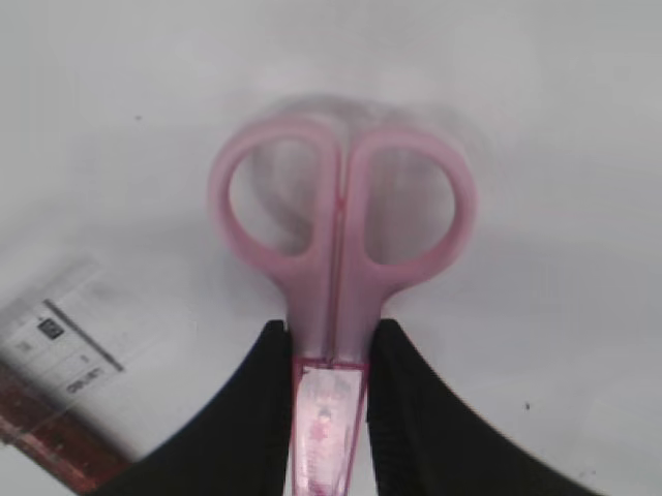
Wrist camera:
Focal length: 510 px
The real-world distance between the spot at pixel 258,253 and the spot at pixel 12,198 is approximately 6.0 cm.
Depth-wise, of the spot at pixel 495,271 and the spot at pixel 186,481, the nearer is the spot at pixel 186,481.
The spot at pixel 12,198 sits 12.2 cm from the camera.
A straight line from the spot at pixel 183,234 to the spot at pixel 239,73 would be 4.2 cm long.
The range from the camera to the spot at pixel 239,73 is 10.5 cm.
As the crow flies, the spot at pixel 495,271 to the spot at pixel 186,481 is 8.5 cm.
